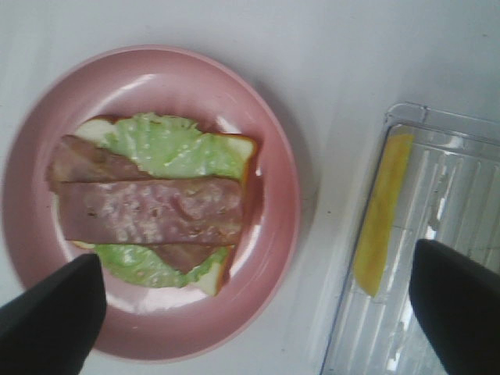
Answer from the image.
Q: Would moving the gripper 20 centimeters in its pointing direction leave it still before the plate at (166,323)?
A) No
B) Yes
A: A
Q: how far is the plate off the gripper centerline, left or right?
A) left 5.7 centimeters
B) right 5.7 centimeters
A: A
